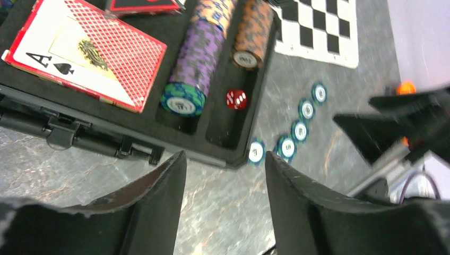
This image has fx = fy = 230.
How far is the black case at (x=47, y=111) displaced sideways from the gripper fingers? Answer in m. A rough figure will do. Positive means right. -0.13
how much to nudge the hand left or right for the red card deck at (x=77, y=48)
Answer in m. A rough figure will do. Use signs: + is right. -0.11
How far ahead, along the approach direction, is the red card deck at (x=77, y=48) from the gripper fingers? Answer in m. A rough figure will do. 0.07
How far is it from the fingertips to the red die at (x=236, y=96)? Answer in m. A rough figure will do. 0.12
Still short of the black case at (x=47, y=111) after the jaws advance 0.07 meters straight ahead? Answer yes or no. no
